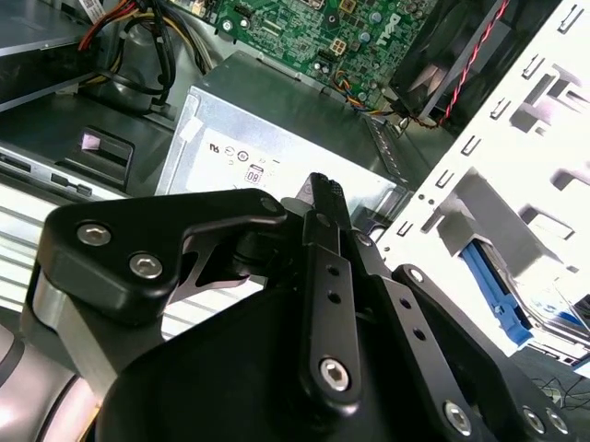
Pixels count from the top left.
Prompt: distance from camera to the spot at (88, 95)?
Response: 13.2 inches.

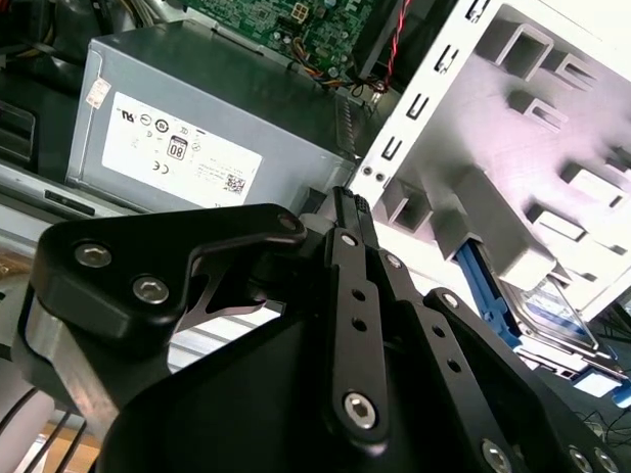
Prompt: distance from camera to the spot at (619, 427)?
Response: 74.5 inches.

